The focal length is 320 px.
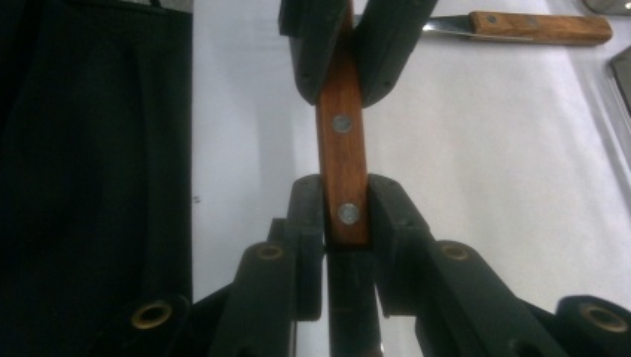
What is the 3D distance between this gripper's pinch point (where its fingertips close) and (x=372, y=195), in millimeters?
30

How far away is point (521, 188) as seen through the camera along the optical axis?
0.535ft

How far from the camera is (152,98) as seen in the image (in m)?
0.187

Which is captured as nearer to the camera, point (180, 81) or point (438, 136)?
point (438, 136)

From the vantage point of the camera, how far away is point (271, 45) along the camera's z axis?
16.1cm

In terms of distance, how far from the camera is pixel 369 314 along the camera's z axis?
77mm

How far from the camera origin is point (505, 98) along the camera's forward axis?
17.8cm

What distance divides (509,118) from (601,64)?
3.33 inches

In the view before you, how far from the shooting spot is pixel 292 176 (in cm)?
14.3

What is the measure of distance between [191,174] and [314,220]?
3.21 inches

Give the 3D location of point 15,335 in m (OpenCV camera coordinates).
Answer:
(-0.122, 0.064, 0.131)

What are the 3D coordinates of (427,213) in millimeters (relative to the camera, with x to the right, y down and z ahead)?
(52, 16, 150)

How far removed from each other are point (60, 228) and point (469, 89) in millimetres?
214

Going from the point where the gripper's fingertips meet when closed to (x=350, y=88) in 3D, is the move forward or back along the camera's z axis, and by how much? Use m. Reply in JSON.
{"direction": "back", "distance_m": 0.027}

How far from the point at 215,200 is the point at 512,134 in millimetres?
155

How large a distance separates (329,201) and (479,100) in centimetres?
13.4

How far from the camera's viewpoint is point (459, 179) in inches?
6.22

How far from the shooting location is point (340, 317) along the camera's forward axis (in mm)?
77

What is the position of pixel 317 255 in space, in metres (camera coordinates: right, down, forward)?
(0.001, 0.017, 0.071)

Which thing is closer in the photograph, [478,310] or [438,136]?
[478,310]

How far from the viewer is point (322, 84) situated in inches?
3.24

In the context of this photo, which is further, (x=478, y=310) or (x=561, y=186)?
(x=561, y=186)

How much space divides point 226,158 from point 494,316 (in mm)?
116

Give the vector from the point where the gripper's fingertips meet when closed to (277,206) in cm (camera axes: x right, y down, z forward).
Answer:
(-2.5, 0.5, 2.6)

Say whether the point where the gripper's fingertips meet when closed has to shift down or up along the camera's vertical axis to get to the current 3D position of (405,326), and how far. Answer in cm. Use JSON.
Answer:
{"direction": "down", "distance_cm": 5.4}

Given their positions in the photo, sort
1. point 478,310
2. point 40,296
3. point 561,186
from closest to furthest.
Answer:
point 478,310
point 40,296
point 561,186

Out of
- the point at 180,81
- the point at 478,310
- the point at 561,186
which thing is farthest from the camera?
the point at 180,81
